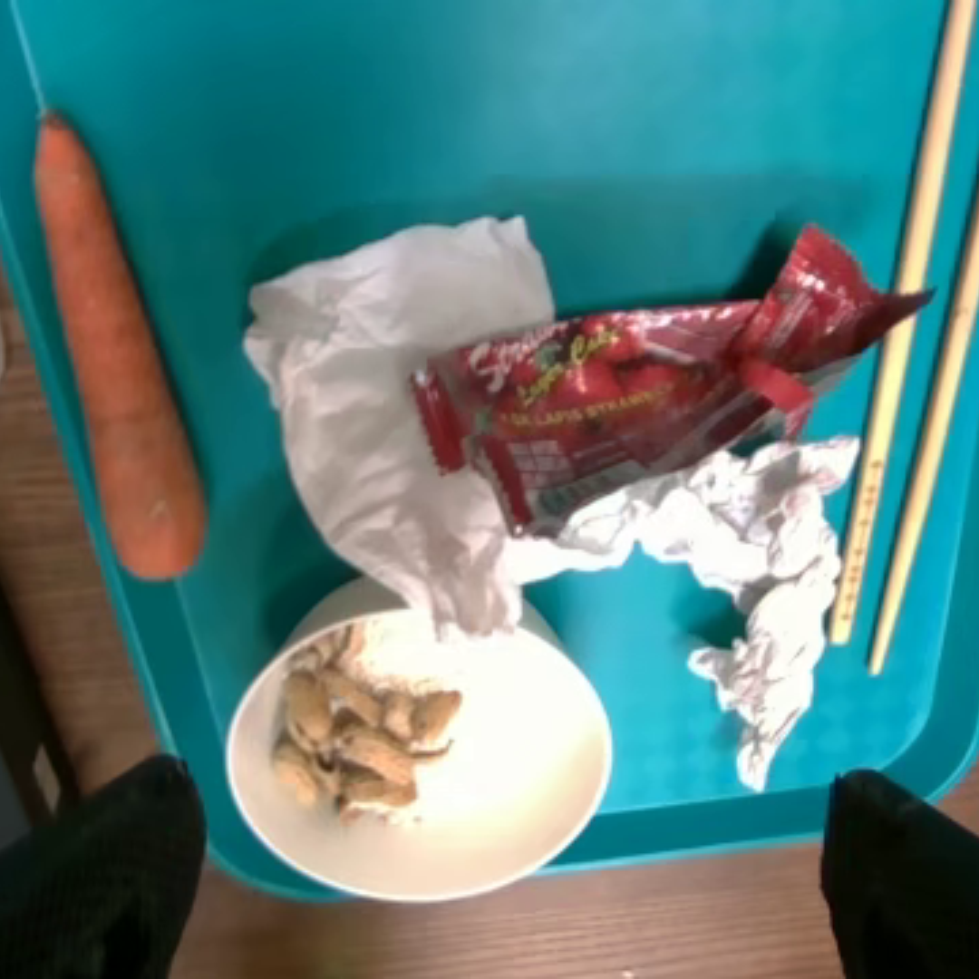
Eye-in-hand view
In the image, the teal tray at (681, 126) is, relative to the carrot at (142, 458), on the right.
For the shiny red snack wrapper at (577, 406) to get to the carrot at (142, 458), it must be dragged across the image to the left.
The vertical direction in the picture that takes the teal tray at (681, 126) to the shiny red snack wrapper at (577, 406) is down.
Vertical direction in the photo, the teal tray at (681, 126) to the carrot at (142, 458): down.
